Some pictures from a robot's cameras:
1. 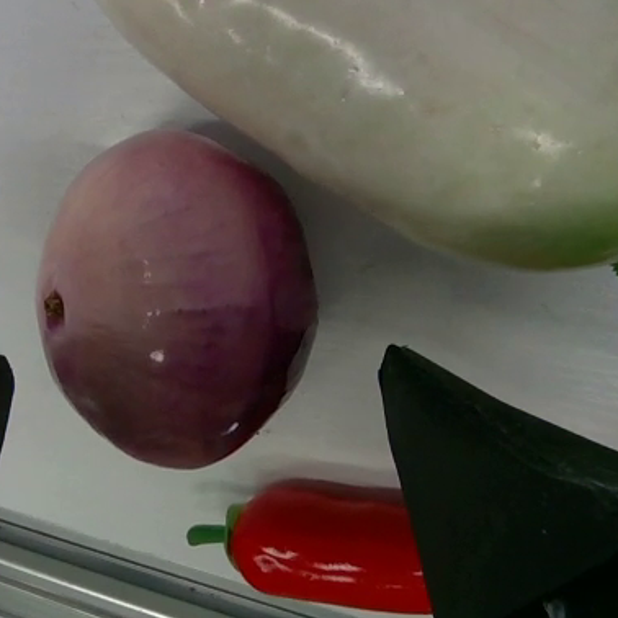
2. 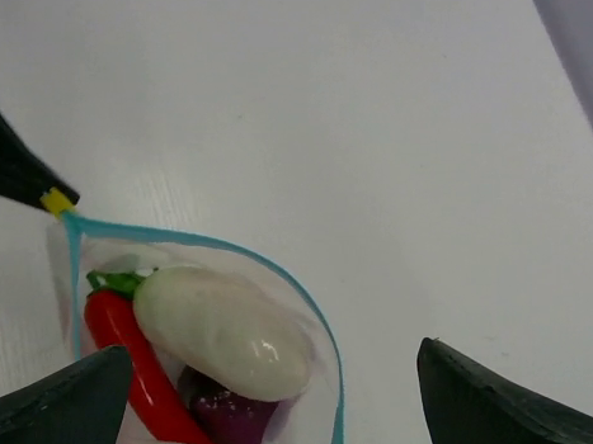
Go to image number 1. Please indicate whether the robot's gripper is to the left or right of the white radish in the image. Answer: left
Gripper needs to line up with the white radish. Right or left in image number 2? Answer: left
